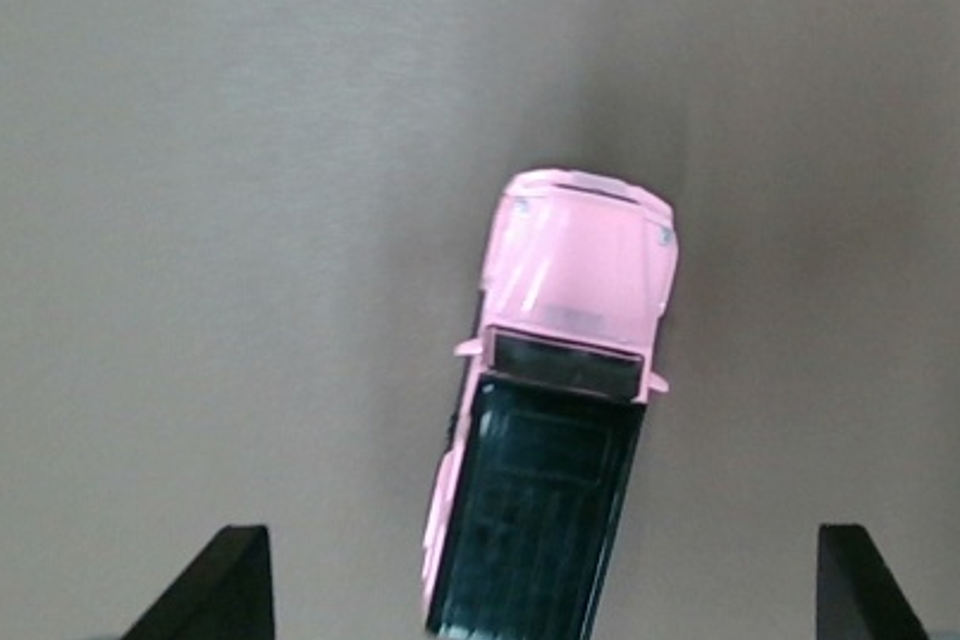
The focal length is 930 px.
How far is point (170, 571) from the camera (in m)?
0.27
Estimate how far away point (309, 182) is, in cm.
26.3
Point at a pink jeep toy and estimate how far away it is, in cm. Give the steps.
Pixel: (562, 380)
Edge pixels: (462, 392), (637, 441)
Span in pixels = √((637 − 462)² + (441 − 392)²) = 182 px
Physical span ≈ 4.5 cm
Distance from the camera = focal length × physical span / span in pixels = 930 × 4.5 / 182 = 23.0 cm
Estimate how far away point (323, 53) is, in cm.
26.0
